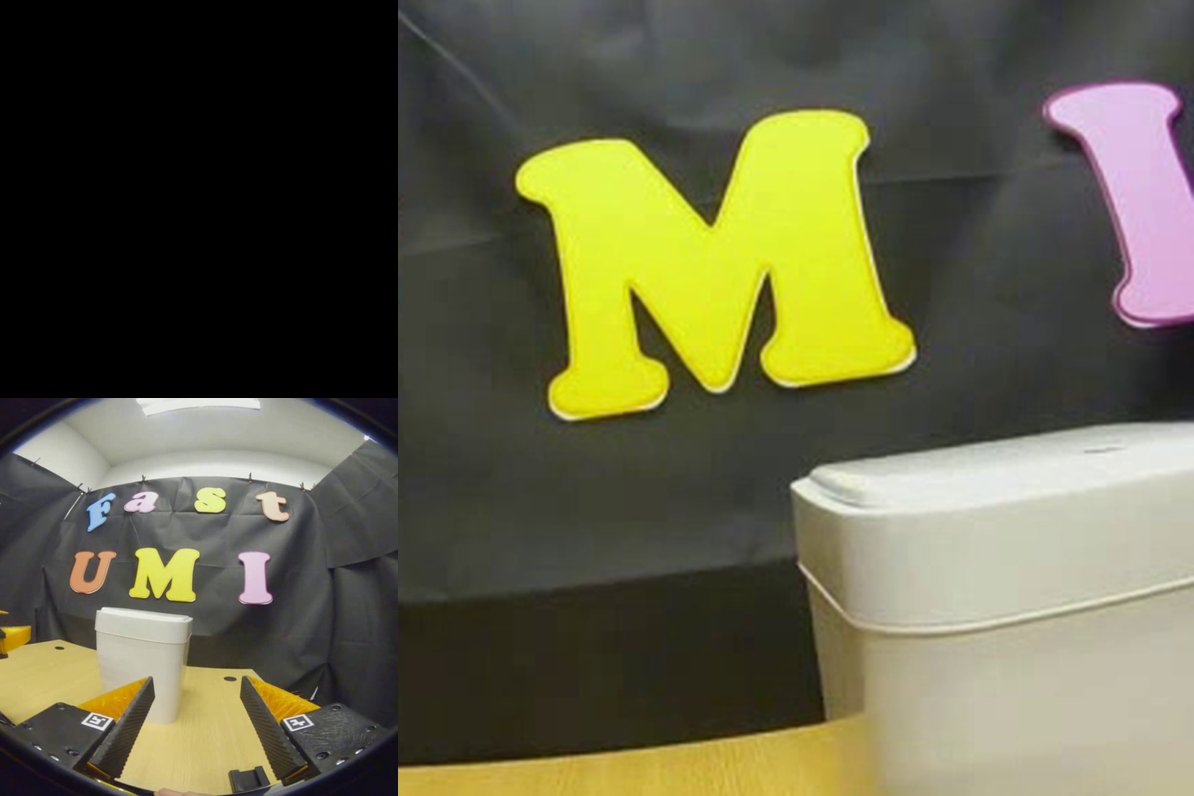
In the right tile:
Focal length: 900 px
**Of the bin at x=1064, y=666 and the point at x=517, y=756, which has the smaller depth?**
I'd say the bin at x=1064, y=666.

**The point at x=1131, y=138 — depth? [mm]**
Its depth is about 824 mm.

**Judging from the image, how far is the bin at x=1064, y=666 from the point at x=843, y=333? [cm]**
The distance is about 54.1 cm.

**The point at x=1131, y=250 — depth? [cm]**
The camera is 80.6 cm from the point at x=1131, y=250.

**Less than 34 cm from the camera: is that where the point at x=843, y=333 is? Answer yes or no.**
no

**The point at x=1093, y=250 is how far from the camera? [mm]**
Somewhere near 804 mm.

